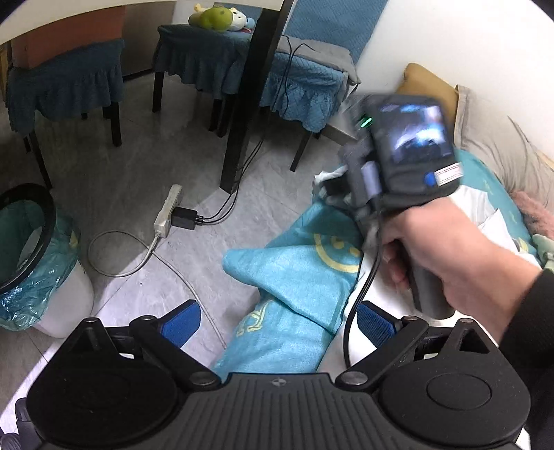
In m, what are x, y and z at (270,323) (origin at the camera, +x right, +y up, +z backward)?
(-0.010, -0.075, -0.229)

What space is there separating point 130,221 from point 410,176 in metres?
0.708

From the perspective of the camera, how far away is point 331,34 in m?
0.810

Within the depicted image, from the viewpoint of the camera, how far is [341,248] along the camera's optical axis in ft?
0.872

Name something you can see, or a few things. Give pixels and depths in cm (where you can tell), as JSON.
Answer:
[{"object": "power strip", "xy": [168, 211], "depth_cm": 64.2}, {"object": "black table leg", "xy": [247, 89], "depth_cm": 53.5}, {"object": "teal sheet", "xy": [297, 273], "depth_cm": 25.6}, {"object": "teal bag", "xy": [24, 239]}, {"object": "grey pillow", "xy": [502, 145]}, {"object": "shirt", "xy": [481, 204], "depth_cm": 40.8}]

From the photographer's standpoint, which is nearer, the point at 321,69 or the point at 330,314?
the point at 330,314

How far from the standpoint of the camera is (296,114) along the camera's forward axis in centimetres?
78.8

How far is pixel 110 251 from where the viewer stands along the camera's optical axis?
0.573 metres

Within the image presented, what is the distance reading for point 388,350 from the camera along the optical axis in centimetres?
7.3

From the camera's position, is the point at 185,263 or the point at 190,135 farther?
the point at 190,135

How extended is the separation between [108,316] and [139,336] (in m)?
0.557

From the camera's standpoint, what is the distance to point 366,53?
2.798 feet

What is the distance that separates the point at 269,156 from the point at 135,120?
618mm

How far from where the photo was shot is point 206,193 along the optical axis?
774 millimetres

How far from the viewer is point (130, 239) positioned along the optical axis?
24.02 inches

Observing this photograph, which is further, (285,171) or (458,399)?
(285,171)

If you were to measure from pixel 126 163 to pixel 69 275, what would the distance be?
545mm

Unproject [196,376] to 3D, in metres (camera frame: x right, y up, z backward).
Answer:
(-0.023, -0.036, -0.060)
